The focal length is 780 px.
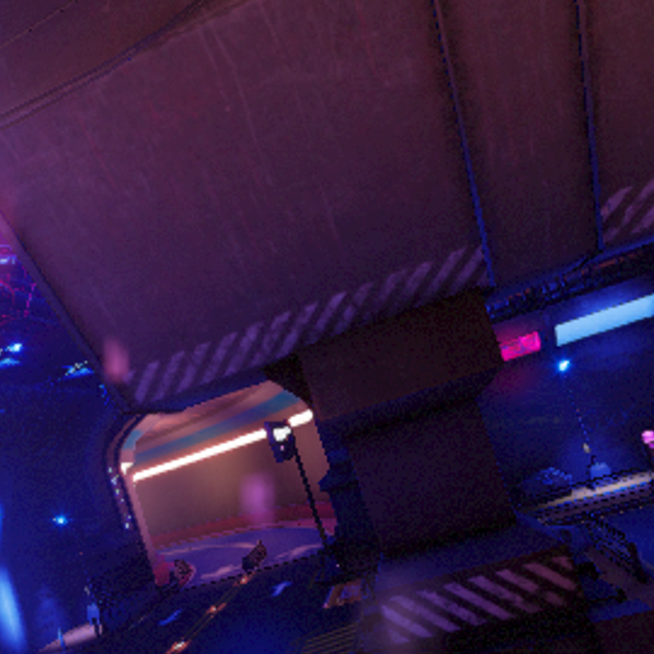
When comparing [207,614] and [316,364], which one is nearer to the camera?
[316,364]

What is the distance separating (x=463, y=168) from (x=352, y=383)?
3.31 meters

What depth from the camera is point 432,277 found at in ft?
37.9

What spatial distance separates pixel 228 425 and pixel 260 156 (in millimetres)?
63183

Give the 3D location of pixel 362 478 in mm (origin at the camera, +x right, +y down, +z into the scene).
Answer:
(451, 2370, 12001)

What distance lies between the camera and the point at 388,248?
11.1m

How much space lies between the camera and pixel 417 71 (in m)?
9.78

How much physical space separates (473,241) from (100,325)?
5.33 meters

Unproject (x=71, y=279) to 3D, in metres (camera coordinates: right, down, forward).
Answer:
(-3.62, -0.64, 10.52)

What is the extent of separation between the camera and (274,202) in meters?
10.4

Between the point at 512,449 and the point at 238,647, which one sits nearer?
the point at 238,647

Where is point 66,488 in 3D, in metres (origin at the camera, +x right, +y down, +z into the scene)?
(-14.83, 9.16, 41.26)

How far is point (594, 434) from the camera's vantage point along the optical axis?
132 feet

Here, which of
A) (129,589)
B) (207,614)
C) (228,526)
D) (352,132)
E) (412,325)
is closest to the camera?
(352,132)

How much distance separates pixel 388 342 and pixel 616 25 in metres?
4.61

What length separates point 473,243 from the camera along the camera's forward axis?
11.3m

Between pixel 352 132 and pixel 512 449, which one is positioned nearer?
pixel 352 132

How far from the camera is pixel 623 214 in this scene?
11464mm

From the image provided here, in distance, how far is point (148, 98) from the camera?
9.32 meters

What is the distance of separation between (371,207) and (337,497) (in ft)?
100

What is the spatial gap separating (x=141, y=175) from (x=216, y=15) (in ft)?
6.75

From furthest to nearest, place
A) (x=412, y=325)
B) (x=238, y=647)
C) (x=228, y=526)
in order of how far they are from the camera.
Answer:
1. (x=228, y=526)
2. (x=238, y=647)
3. (x=412, y=325)

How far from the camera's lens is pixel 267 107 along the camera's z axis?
381 inches
